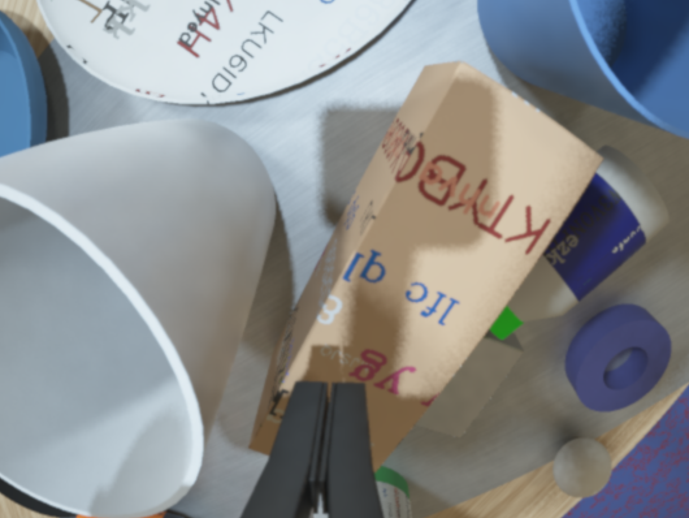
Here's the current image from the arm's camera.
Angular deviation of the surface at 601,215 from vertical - 57°
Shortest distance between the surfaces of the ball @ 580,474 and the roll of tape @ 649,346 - 0.029 metres
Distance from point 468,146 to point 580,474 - 0.234 metres
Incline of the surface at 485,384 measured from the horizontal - 0°
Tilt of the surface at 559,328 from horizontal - 0°
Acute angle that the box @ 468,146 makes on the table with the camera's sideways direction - 64°
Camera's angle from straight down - 23°
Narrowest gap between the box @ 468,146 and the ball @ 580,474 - 0.145 metres
